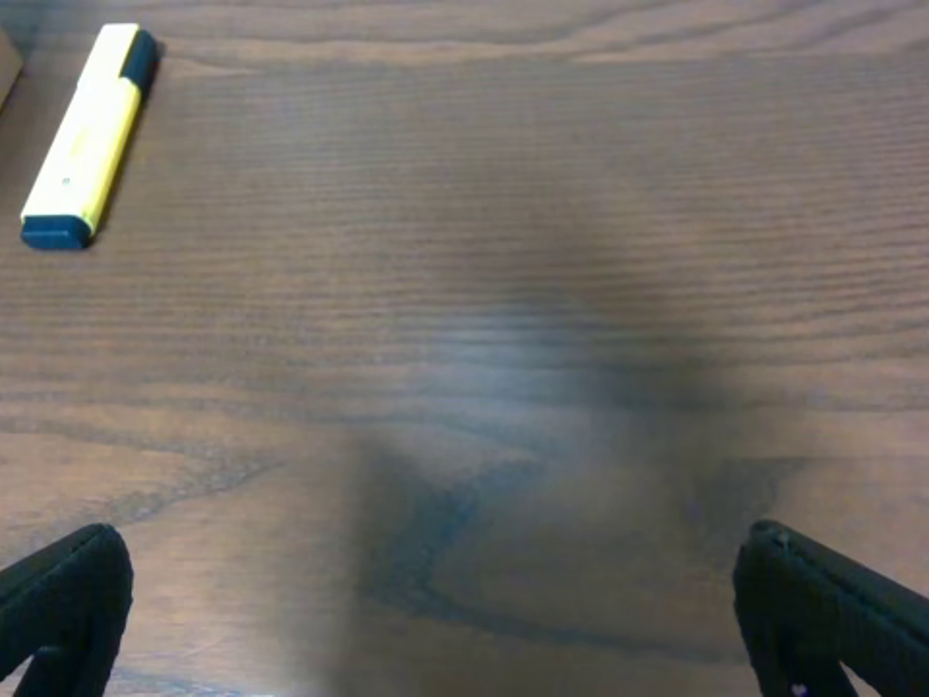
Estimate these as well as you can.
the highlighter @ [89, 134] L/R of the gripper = left
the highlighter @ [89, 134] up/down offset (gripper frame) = up: 4 centimeters
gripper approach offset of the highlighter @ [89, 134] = 19 centimeters
